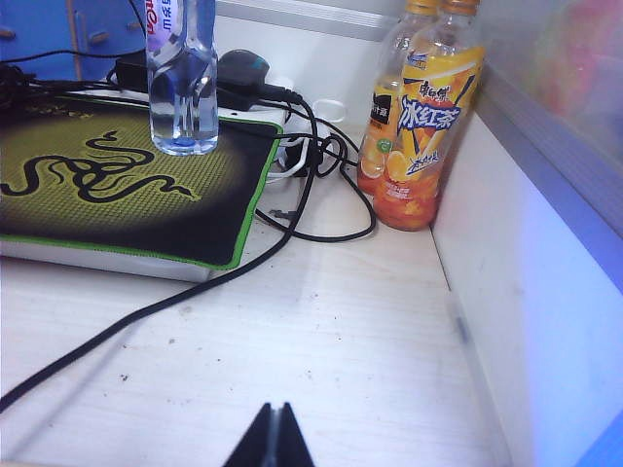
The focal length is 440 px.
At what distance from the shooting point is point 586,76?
0.270 m

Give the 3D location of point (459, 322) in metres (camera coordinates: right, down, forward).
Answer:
(0.113, 0.071, 0.350)

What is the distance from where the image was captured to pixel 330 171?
53.0 cm

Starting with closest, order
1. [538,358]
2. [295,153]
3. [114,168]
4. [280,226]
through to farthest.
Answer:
[538,358], [114,168], [280,226], [295,153]

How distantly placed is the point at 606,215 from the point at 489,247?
119mm

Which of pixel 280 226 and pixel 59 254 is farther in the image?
pixel 280 226

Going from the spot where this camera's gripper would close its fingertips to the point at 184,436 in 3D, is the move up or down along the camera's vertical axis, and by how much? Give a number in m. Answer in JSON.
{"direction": "down", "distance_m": 0.075}

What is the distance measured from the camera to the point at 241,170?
1.237ft

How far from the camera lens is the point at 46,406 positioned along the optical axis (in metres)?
0.248

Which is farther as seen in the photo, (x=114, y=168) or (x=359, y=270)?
(x=359, y=270)

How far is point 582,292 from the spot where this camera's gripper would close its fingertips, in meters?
0.183

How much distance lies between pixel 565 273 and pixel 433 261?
190mm

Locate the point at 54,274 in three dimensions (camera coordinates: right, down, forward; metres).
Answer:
(-0.198, 0.032, 0.337)

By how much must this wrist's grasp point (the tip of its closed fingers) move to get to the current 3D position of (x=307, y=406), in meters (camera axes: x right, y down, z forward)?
(0.003, 0.069, 0.175)

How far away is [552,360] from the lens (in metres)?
0.232

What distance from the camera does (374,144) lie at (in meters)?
0.490

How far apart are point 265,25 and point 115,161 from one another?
0.382m

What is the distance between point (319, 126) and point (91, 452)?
480 millimetres

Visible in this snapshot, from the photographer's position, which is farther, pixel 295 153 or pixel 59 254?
pixel 295 153

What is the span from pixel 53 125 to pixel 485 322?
0.403 meters

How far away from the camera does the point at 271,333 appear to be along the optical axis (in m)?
0.317

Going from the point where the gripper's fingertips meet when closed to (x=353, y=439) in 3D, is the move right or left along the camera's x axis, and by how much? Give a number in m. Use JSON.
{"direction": "right", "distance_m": 0.030}

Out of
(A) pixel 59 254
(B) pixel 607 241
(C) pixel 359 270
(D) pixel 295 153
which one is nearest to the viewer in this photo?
(B) pixel 607 241

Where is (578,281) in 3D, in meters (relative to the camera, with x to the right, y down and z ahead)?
(0.130, 0.025, 0.221)

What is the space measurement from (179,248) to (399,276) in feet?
0.653

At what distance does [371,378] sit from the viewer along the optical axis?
0.967 feet

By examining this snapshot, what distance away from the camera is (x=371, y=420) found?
0.883 ft
